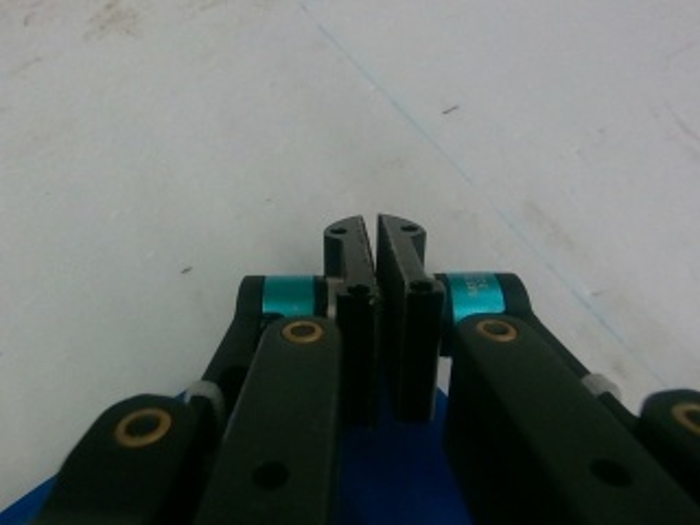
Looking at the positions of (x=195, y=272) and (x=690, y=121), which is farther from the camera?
(x=690, y=121)

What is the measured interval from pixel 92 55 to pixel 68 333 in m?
0.10

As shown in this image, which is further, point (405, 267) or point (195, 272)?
point (195, 272)

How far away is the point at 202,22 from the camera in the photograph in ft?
0.53

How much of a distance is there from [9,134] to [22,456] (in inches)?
3.80

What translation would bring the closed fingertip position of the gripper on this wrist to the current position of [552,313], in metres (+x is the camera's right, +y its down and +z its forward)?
(0.046, 0.006, 0.004)

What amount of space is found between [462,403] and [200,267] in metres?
0.08

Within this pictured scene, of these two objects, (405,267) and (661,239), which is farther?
(661,239)

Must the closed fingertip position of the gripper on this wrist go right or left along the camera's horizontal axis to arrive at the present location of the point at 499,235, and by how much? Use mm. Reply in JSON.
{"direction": "right", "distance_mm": 36}

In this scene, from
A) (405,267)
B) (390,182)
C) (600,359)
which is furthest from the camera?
(390,182)

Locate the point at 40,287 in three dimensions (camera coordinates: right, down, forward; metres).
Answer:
(-0.081, 0.007, 0.119)

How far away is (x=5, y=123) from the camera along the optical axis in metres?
0.14

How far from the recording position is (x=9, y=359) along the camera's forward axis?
111mm

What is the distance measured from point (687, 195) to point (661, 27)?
65mm

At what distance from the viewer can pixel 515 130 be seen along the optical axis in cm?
14.0

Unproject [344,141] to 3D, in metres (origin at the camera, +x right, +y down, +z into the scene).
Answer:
(-0.002, -0.035, 0.139)

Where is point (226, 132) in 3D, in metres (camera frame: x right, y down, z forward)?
(-0.037, -0.039, 0.140)

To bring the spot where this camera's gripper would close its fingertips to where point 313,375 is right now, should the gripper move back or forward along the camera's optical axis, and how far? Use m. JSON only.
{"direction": "back", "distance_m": 0.049}

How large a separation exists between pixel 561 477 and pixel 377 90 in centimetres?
12.3

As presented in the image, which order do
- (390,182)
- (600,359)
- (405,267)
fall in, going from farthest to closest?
(390,182) → (600,359) → (405,267)

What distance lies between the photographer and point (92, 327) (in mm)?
114

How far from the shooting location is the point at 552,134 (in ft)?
0.46

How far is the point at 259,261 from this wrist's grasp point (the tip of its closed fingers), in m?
0.03

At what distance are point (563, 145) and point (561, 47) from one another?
40mm

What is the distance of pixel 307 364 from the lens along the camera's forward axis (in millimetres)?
66

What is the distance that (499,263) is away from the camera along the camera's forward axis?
12.2cm

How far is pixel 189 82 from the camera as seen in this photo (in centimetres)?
14.8
